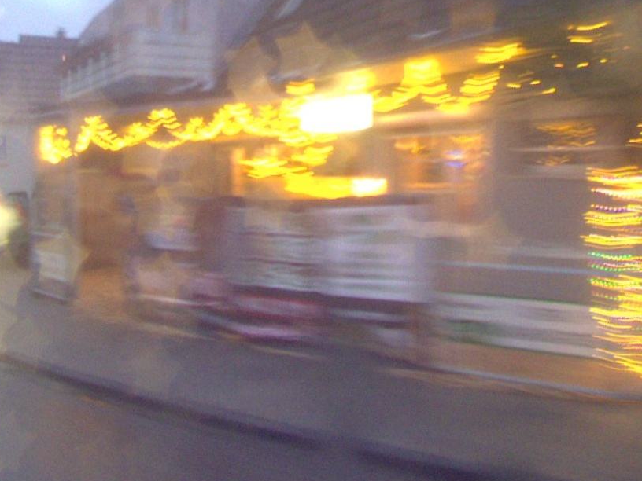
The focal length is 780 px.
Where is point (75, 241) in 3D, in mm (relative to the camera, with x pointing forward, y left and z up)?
(10257, 3298, -21)

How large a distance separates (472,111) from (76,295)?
5.58 meters

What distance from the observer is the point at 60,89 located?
21.1 m

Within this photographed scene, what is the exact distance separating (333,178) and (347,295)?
181cm

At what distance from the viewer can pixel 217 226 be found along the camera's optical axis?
309 inches

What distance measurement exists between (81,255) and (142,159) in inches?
172

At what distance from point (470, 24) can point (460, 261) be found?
3209 mm

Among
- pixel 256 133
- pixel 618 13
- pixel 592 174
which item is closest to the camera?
pixel 618 13

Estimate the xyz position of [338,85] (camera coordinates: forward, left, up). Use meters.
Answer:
(10.39, -0.22, 2.00)

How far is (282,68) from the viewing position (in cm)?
1273

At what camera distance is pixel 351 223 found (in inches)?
266

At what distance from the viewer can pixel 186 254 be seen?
8.12m

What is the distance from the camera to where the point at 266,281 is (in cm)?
736

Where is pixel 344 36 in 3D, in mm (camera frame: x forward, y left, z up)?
(11463, -320, 2904)

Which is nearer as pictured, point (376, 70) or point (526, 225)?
point (526, 225)

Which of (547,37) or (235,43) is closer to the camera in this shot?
(547,37)

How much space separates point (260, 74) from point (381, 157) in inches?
156

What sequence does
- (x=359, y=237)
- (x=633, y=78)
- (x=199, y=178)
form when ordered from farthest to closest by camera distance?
(x=199, y=178), (x=359, y=237), (x=633, y=78)

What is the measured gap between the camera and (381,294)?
6689mm

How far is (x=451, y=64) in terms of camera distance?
871 cm

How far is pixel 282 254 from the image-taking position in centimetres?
726

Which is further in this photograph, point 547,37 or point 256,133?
point 256,133

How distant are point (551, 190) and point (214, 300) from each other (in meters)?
3.48
